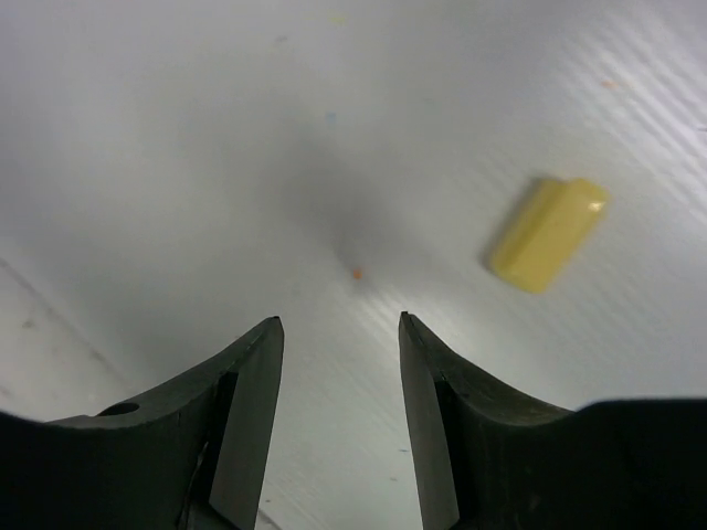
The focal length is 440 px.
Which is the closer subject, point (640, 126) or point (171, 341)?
point (640, 126)

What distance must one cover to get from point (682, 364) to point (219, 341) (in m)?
0.201

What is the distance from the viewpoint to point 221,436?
0.272 ft

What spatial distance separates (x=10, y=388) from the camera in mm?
262

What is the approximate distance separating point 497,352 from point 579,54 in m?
0.116

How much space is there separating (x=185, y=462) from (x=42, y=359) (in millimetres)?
240

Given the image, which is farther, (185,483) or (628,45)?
(628,45)

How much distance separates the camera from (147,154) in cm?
19.7

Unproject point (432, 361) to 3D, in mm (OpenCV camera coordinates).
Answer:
(18, 21, 100)

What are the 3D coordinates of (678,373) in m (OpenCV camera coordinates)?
(0.126, 0.041, 0.168)

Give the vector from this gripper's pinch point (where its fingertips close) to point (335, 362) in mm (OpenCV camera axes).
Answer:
(-4, 25, 56)

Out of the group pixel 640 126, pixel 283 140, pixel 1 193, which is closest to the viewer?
pixel 640 126

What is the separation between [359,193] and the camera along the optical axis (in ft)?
0.587

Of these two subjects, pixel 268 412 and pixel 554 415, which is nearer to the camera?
pixel 554 415

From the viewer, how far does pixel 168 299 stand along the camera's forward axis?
0.218 m

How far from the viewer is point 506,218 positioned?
167 millimetres

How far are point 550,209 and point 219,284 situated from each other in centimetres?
14.8

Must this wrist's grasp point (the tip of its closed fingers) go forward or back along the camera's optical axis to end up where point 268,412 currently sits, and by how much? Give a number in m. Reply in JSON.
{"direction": "back", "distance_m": 0.022}

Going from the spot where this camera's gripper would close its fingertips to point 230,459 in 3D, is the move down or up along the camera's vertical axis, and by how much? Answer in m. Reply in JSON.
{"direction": "down", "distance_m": 0.020}

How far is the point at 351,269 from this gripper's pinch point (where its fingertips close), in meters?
0.044

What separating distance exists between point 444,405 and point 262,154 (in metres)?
0.140

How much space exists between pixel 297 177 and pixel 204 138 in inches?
1.77

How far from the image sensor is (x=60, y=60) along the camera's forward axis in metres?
0.194

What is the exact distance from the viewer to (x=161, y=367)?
0.760ft

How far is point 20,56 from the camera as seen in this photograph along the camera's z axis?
0.199 metres

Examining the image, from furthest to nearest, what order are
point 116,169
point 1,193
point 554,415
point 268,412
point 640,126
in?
point 1,193 > point 116,169 > point 640,126 > point 268,412 > point 554,415

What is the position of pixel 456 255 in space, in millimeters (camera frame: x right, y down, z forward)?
(41, -5, 177)
